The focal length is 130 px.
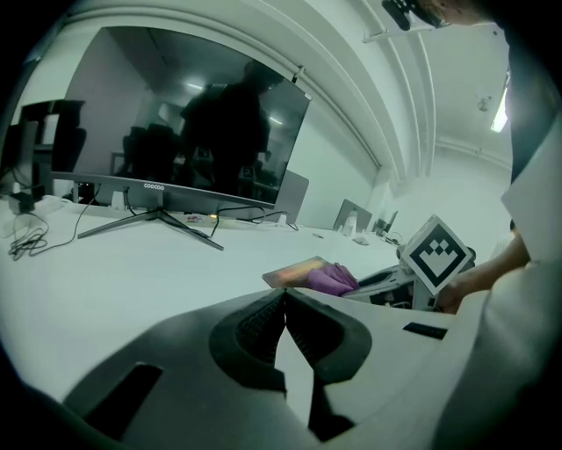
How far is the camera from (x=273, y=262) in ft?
1.025

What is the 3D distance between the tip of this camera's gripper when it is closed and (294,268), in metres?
0.201

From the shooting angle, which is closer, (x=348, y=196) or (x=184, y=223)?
(x=184, y=223)

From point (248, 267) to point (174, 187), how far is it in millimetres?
234

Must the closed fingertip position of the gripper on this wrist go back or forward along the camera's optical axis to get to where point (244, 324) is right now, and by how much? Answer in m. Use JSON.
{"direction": "back", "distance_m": 0.056}

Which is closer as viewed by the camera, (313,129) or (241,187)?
(241,187)

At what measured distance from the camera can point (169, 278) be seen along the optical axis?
0.161 metres

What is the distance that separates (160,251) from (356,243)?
923 mm

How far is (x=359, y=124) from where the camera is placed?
3.304 ft

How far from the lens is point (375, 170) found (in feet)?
5.529

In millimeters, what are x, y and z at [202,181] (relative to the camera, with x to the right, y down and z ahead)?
(-176, -96, 263)

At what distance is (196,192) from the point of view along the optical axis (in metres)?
0.264

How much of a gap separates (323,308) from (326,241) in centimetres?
59.5

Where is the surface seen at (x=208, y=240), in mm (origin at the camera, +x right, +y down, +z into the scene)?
(-170, 37, 286)

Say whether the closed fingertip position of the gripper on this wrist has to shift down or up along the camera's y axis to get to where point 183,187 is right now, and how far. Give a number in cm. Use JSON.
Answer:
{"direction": "up", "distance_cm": 13.3}

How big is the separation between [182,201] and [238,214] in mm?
203

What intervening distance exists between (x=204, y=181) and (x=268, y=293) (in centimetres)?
28.1

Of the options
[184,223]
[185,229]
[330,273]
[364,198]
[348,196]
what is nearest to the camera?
[330,273]

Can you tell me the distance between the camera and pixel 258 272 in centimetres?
26.0

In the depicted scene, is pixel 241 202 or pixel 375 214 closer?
pixel 241 202

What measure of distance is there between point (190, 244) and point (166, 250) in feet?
0.178

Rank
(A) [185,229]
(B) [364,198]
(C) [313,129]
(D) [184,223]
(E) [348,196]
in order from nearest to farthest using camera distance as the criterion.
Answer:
(A) [185,229] < (D) [184,223] < (C) [313,129] < (E) [348,196] < (B) [364,198]

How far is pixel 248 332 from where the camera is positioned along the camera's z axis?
2.17 inches

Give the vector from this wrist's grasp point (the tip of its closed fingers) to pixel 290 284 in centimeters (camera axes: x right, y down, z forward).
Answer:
(0.9, 6.3, 13.4)

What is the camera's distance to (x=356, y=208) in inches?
38.71

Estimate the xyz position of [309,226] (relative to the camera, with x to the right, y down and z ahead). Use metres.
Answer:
(0.262, 0.017, 1.226)

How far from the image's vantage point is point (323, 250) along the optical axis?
1.610 feet
